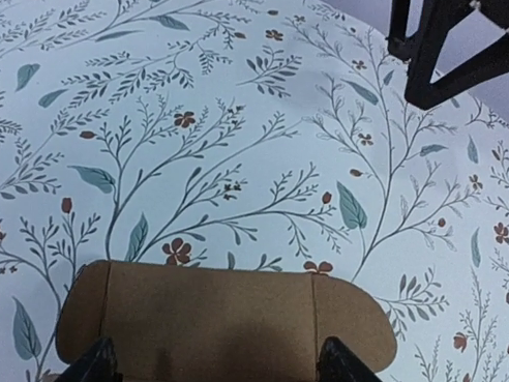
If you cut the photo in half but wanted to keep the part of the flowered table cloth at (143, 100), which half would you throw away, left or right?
right
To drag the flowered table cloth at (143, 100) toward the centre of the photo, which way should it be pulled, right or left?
right
